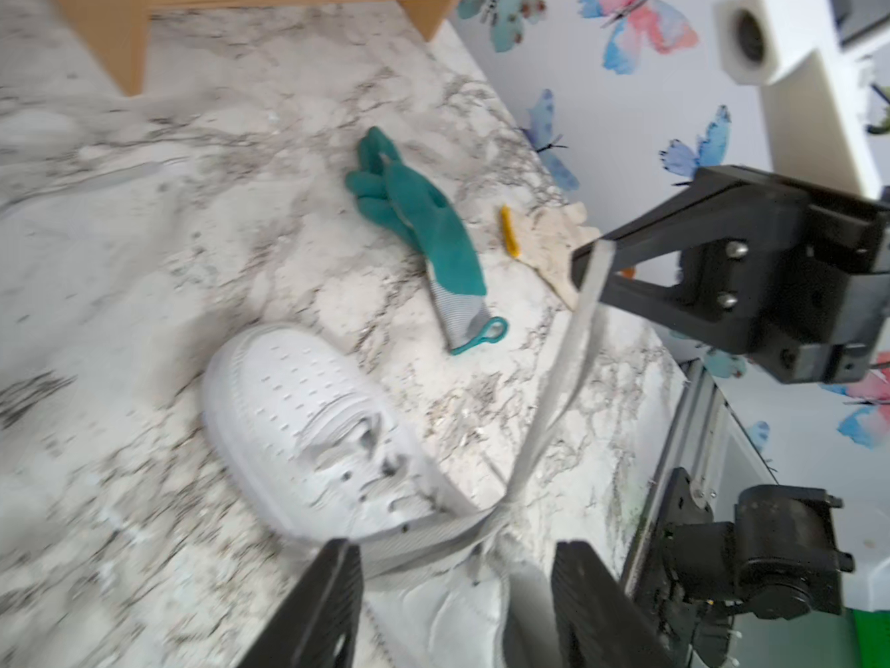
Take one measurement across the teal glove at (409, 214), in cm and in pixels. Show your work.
True size ≈ 21.1 cm
Opposite edges: (361, 139), (492, 343)
Size in pixels = √((492 − 361)² + (343 − 139)²) = 242 px
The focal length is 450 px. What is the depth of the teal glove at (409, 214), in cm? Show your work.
Depth = focal length × true size ÷ size in pixels = 450 × 21.1 ÷ 242 = 39.2 cm
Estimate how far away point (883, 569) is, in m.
0.319
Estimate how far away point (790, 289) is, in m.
0.175
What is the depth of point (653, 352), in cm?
61.0
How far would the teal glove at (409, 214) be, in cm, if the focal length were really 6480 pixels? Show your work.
Depth = focal length × true size ÷ size in pixels = 6480 × 21.1 ÷ 242 = 565.0 cm
